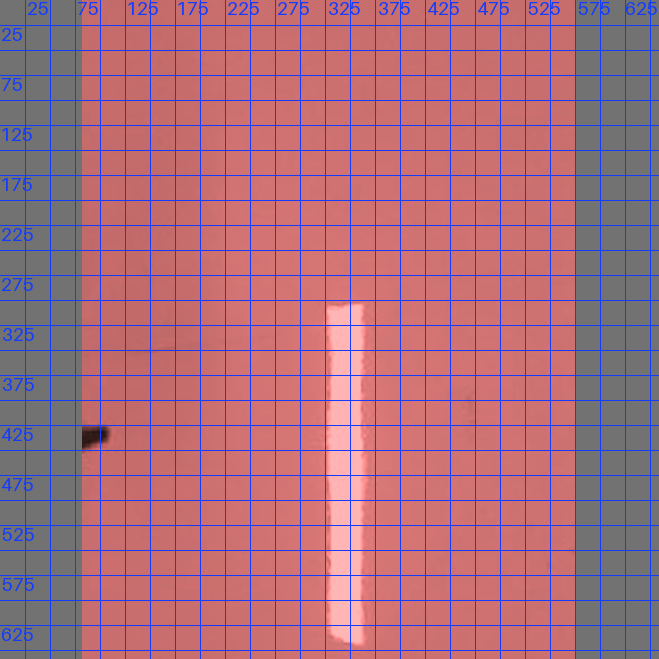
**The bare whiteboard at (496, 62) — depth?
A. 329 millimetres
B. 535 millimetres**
A. 329 millimetres

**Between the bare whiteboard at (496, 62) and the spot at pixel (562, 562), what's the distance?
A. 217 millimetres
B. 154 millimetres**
B. 154 millimetres

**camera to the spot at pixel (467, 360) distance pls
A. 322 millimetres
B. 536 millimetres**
A. 322 millimetres

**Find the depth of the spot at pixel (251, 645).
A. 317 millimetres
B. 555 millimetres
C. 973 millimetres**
A. 317 millimetres

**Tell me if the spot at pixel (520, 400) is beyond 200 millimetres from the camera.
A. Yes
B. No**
A. Yes

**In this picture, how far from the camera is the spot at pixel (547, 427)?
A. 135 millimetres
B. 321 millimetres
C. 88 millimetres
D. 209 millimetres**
B. 321 millimetres

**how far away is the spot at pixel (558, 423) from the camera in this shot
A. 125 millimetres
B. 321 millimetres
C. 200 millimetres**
B. 321 millimetres

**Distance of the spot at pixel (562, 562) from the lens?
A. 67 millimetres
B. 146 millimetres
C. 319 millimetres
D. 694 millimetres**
C. 319 millimetres

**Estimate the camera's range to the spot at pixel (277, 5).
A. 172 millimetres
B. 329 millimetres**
B. 329 millimetres

